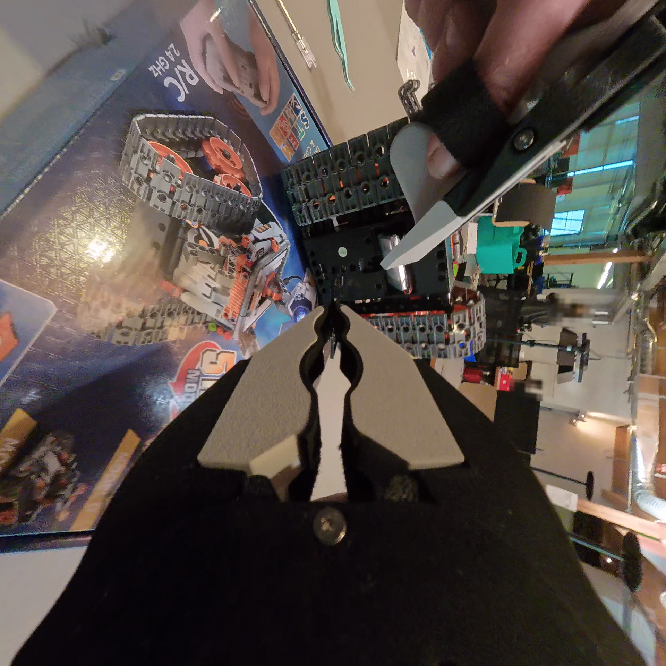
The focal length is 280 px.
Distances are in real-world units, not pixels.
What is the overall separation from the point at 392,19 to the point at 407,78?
12.0 centimetres

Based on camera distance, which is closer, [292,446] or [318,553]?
[318,553]

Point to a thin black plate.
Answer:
(333, 339)

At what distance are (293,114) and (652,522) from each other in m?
6.679

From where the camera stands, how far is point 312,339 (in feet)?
0.341

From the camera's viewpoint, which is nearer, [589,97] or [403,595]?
[403,595]

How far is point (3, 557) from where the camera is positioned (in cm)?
15.2

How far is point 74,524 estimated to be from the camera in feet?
0.431

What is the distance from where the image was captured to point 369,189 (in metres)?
0.176

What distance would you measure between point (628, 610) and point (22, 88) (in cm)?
752.6

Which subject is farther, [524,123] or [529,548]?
[524,123]

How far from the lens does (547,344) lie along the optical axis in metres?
1.458

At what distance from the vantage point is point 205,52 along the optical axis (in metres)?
0.160

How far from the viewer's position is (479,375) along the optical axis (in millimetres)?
4221

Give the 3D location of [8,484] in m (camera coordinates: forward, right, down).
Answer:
(0.113, -0.131, 0.061)

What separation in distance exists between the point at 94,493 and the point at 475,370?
4.922 metres

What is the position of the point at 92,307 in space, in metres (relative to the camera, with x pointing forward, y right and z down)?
(0.130, -0.111, -0.012)

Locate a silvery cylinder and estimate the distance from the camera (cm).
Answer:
[400, 278], 19.9 cm

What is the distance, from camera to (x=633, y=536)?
2.257 meters
